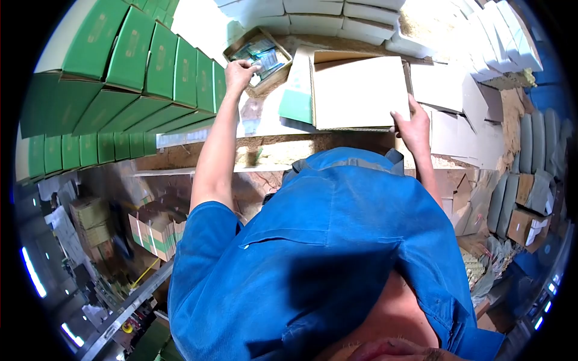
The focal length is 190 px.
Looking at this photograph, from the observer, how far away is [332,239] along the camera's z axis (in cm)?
16.1

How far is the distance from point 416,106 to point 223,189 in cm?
44.6

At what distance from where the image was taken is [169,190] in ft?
4.68

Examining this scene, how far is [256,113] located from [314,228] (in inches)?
22.75

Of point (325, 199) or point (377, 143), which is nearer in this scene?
point (325, 199)

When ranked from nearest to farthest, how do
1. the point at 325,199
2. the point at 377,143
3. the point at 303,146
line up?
the point at 325,199 → the point at 377,143 → the point at 303,146

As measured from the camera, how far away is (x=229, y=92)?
0.40 meters

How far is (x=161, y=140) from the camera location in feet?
2.25

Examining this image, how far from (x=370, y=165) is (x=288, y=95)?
0.41 meters

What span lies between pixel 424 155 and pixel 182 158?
1007 millimetres

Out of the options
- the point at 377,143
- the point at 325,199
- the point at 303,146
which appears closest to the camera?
the point at 325,199

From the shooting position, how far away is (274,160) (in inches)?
28.87

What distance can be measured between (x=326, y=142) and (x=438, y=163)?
20.39 inches

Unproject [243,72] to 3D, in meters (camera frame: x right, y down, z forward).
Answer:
(-0.139, -0.279, 0.414)

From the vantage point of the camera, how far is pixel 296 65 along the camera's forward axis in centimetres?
53.7

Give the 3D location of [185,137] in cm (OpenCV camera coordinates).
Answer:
(-48.2, -17.5, 67.9)

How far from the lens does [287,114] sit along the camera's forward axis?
0.58 metres

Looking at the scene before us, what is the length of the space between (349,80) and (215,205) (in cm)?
40.9

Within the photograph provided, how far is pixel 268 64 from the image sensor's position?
47.8 cm

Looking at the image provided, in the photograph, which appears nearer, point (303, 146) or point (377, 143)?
point (377, 143)

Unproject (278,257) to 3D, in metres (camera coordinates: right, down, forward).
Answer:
(-0.017, 0.074, 0.161)

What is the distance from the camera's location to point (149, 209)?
109.0cm
